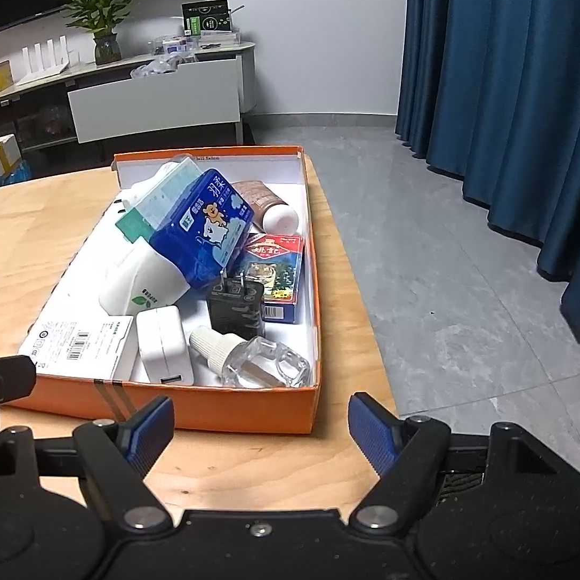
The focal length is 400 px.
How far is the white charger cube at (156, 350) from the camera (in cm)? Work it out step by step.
Physical span: about 2.8 cm
Opposite edges: (139, 354), (187, 344)
Span in the image = sqrt((187 - 139)^2 + (354 - 344)^2) = 49 px
Depth = focal length * physical span / span in the image = 400 * 2.8 / 49 = 22.9 cm
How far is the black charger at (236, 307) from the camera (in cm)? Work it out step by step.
Physical span: about 3.5 cm
Opposite edges: (208, 308), (263, 307)
Span in the image = sqrt((263 - 208)^2 + (308 - 307)^2) = 55 px
Depth = focal length * physical span / span in the image = 400 * 3.5 / 55 = 25.5 cm
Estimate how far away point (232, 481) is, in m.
0.20
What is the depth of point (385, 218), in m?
1.14
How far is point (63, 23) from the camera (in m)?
1.25
